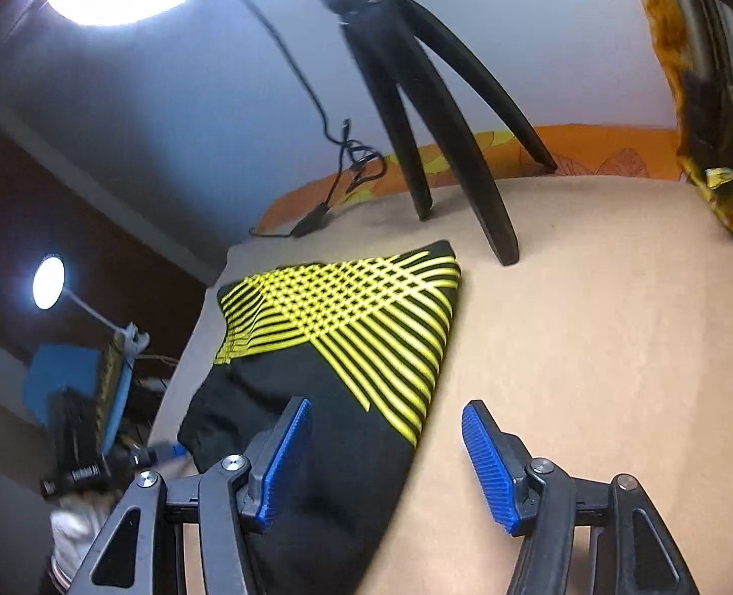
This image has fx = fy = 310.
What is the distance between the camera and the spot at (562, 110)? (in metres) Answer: Looks like 0.186 m.
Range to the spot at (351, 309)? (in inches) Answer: 7.7 in, roughly.
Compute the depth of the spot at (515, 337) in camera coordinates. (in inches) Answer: Estimated at 5.9 in.
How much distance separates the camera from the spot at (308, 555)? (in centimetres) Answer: It's about 11.4 cm away.
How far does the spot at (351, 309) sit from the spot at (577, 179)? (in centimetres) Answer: About 18.1 cm apart.
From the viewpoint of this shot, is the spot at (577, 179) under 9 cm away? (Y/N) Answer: N
